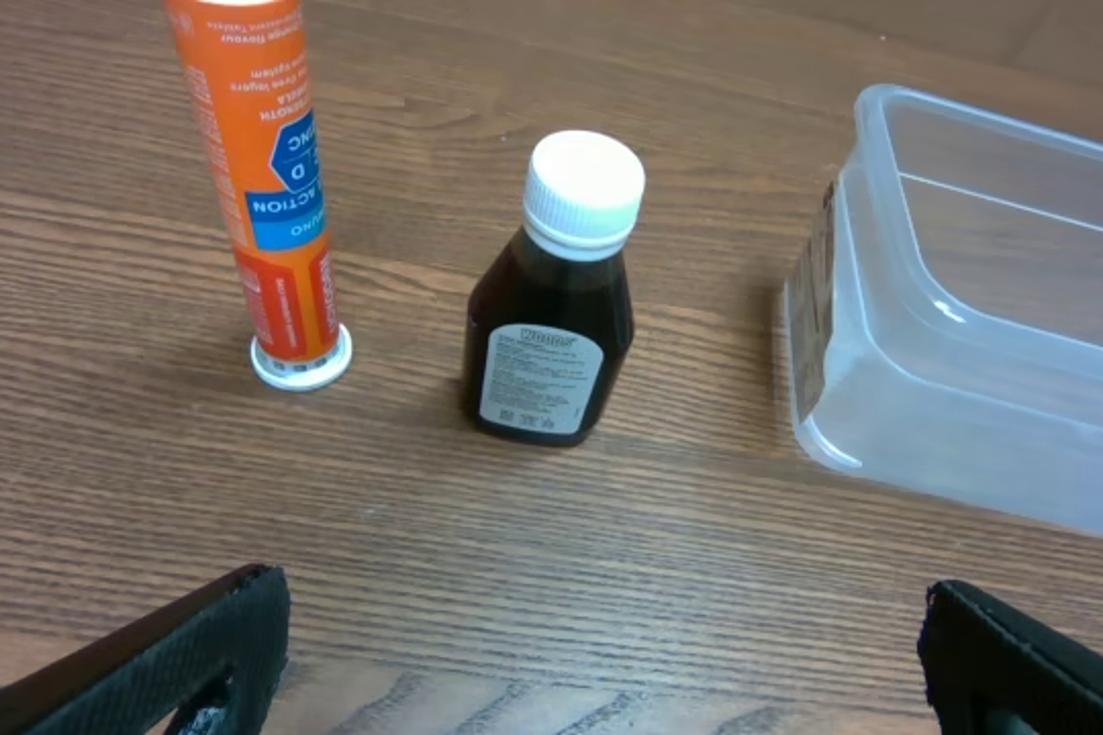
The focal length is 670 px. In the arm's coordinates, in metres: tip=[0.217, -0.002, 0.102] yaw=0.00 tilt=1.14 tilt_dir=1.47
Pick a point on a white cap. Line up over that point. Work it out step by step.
White cap: at (585, 186)
Where the gripper would land: below the image
Error right in the image ~ -0.004 m
Error up in the image ~ 0.101 m
Image right, in the arm's axes = (cos(yaw), sin(yaw)) = (cos(0.00), sin(0.00)) = (1.000, 0.000)
Image up, in the arm's axes = (-sin(yaw), cos(yaw)) = (0.000, 1.000)
Move = error right * image right + error up * image up = -0.004 * (1.000, 0.000) + 0.101 * (0.000, 1.000) = (-0.004, 0.101) m
New position = tip + move = (0.217, -0.002) + (-0.004, 0.101) = (0.213, 0.099) m
Distance to move = sqrt((-0.004)**2 + 0.101**2) = 0.101 m
Lined up before moving (within 0.02 m)? 0.101 >= 0.02, so no
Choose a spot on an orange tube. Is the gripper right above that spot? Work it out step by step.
Orange tube: at (240, 37)
Where the gripper would land: below the image
Error right in the image ~ -0.082 m
Error up in the image ~ 0.109 m
Image right, in the arm's axes = (cos(yaw), sin(yaw)) = (cos(0.00), sin(0.00)) = (1.000, 0.000)
Image up, in the arm's axes = (-sin(yaw), cos(yaw)) = (0.000, 1.000)
Move = error right * image right + error up * image up = -0.082 * (1.000, 0.000) + 0.109 * (0.000, 1.000) = (-0.082, 0.109) m
New position = tip + move = (0.217, -0.002) + (-0.082, 0.109) = (0.135, 0.107) m
Distance to move = sqrt((-0.082)**2 + 0.109**2) = 0.136 m
Lined up (within 0.02 m)? 0.136 >= 0.02, so no
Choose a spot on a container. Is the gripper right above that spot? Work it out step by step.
Container: at (1020, 286)
Where the gripper would land: below the image
Error right in the image ~ 0.230 m
Error up in the image ~ 0.204 m
Image right, in the arm's axes = (cos(yaw), sin(yaw)) = (cos(0.00), sin(0.00)) = (1.000, 0.000)
Image up, in the arm's axes = (-sin(yaw), cos(yaw)) = (0.000, 1.000)
Move = error right * image right + error up * image up = 0.230 * (1.000, 0.000) + 0.204 * (0.000, 1.000) = (0.230, 0.204) m
New position = tip + move = (0.217, -0.002) + (0.230, 0.204) = (0.447, 0.202) m
Distance to move = sqrt(0.230**2 + 0.204**2) = 0.307 m
Lined up (within 0.02 m)? 0.307 >= 0.02, so no
